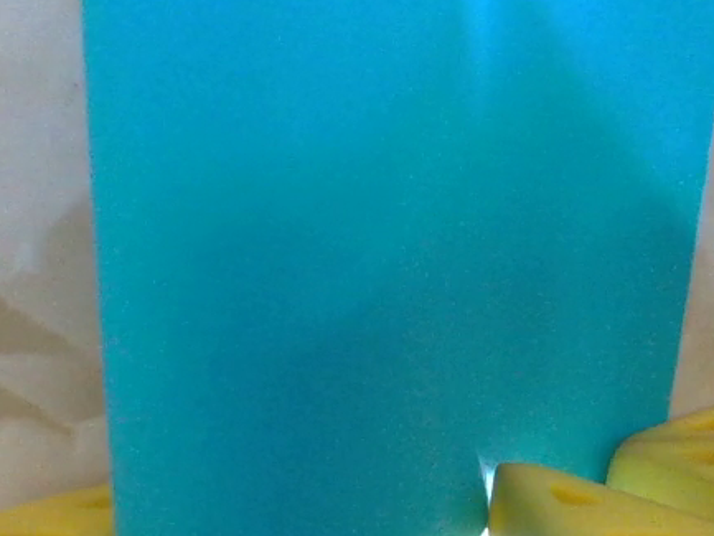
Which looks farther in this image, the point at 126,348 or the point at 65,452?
the point at 65,452

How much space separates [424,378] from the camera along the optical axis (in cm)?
7.8

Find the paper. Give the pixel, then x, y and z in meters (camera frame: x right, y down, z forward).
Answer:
[408, 187], at (0.006, -0.009, 0.072)

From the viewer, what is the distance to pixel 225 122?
59 mm

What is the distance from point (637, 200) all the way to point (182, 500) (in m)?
0.071

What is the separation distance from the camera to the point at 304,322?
6.7cm

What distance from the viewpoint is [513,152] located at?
0.081 meters

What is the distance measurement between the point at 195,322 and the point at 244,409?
0.011 meters

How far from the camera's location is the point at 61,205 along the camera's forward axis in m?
0.075

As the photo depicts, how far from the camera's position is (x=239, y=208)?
62 millimetres

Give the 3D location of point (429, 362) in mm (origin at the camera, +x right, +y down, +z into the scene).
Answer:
(9, 11, 78)

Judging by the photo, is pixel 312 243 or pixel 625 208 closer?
pixel 312 243

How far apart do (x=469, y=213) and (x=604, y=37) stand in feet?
0.096

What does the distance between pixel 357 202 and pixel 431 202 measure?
10mm

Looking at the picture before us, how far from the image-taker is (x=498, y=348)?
86 mm

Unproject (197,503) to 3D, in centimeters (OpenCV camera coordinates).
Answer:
(-1.6, 2.4, 6.6)

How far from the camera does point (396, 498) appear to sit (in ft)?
0.257
